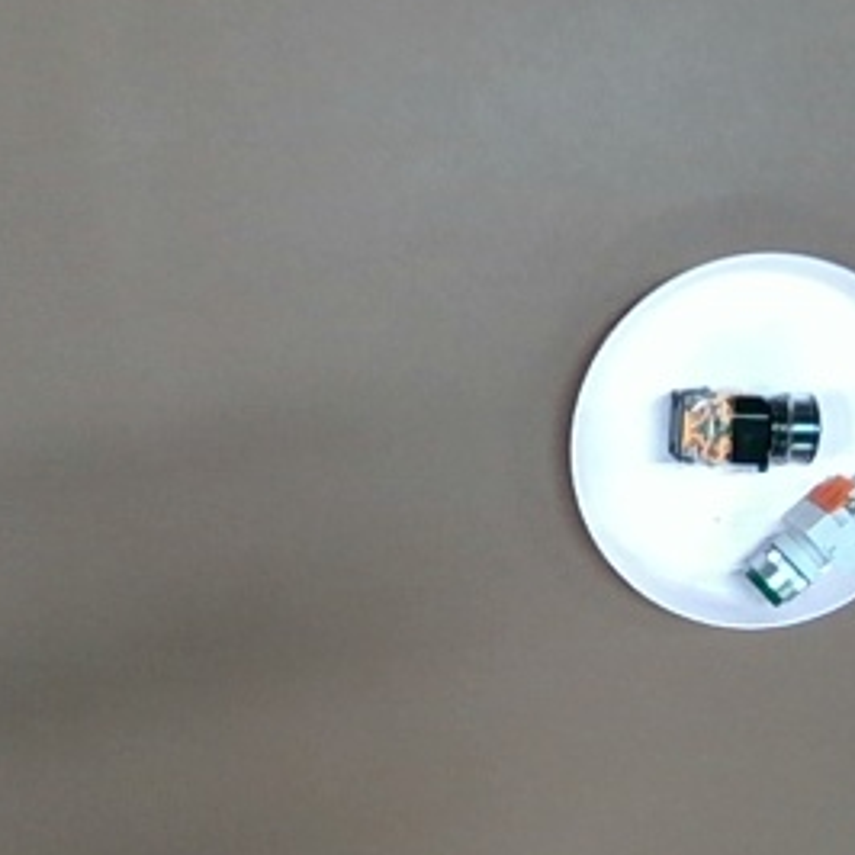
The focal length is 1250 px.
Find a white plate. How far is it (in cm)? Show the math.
Location: (763, 319)
Opposite edges: (761, 255), (761, 625)
Apparent size = 625 - 255 = 370 px
Actual size ~ 18.3 cm
Distance from the camera = focal length * actual size / apparent size = 1250 * 18.3 / 370 = 61.8 cm
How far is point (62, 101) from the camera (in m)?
0.592
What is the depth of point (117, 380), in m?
0.617
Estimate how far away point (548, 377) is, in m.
0.618
